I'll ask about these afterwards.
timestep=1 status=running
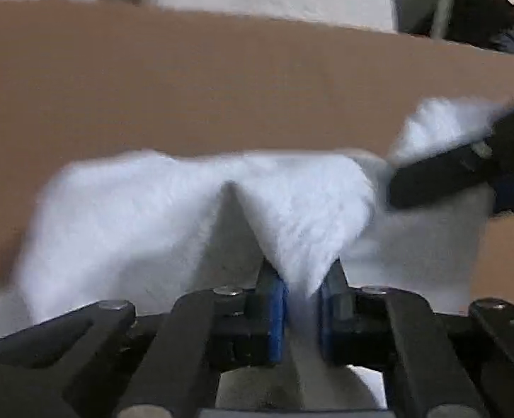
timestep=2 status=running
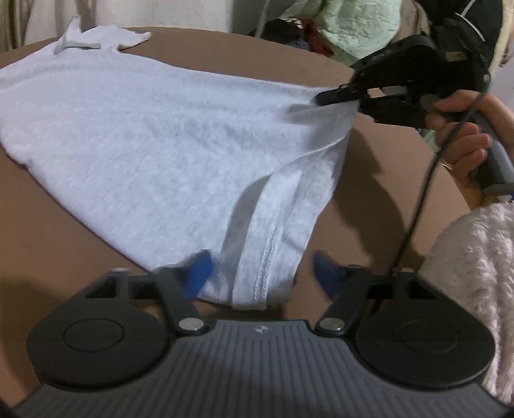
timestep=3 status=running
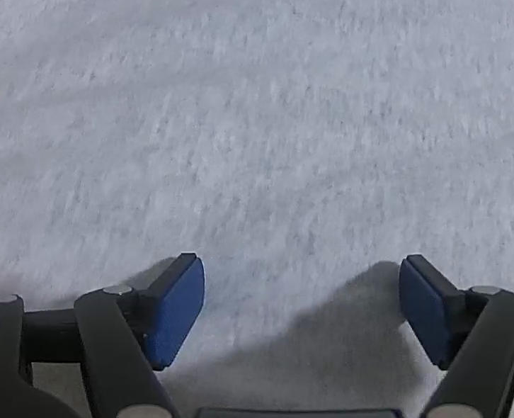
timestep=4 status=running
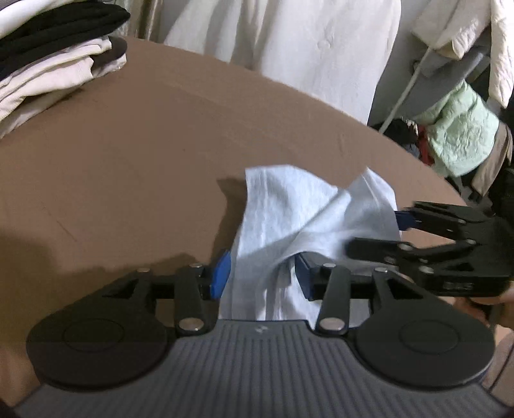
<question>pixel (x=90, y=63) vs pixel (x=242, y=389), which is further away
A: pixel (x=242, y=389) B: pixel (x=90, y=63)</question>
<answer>B</answer>
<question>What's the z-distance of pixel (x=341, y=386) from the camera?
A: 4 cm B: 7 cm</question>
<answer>A</answer>
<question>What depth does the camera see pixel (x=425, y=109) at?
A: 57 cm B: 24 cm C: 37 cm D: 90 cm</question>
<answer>D</answer>
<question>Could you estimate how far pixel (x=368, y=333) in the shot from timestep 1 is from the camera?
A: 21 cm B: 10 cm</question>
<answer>B</answer>
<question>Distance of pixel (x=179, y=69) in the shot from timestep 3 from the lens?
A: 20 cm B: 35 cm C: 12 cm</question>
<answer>A</answer>
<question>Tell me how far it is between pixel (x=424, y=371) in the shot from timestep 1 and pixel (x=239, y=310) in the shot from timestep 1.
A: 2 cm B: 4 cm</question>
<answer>B</answer>
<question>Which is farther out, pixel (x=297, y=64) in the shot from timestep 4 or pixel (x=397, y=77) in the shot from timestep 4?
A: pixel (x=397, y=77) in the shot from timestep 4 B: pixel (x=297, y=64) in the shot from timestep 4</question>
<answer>A</answer>
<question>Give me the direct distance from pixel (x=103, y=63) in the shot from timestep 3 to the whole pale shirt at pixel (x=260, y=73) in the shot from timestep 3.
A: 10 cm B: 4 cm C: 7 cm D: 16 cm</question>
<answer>C</answer>
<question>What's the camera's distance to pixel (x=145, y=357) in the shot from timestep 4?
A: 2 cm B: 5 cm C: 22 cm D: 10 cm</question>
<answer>B</answer>
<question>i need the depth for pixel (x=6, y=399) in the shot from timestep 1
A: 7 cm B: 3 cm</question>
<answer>A</answer>
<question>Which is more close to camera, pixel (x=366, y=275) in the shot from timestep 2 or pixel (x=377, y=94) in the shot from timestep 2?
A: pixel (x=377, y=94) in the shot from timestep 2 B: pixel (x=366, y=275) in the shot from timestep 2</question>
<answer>B</answer>
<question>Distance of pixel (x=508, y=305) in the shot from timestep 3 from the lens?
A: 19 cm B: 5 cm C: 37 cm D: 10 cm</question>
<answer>D</answer>
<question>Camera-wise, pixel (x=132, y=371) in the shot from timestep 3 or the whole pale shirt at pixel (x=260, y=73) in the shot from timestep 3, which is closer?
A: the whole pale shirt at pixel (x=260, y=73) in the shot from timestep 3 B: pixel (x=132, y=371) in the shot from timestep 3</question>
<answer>B</answer>
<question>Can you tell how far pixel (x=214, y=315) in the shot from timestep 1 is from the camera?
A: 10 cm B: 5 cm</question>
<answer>A</answer>
